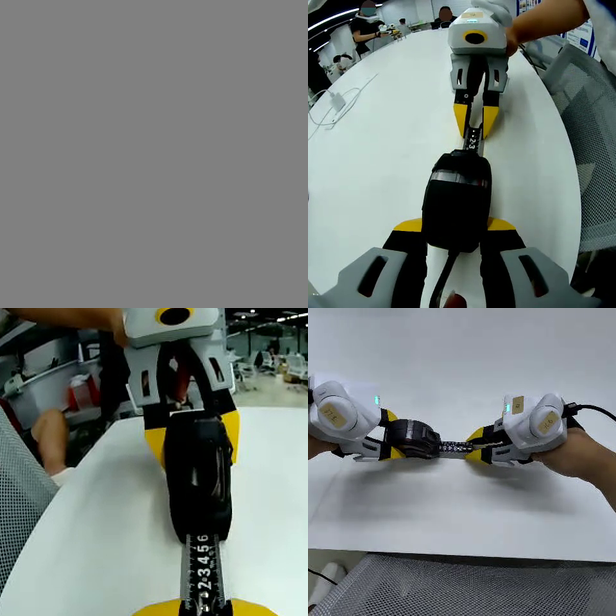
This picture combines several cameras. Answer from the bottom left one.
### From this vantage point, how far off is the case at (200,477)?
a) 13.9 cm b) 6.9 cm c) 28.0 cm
a) 13.9 cm

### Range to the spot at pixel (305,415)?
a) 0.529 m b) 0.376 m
b) 0.376 m

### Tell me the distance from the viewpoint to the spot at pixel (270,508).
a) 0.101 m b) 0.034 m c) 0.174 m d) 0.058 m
c) 0.174 m

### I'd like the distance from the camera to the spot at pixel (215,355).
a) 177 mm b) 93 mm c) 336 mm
a) 177 mm

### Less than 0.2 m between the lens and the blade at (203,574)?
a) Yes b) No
a) Yes

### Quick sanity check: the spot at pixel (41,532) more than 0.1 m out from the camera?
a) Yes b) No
a) Yes

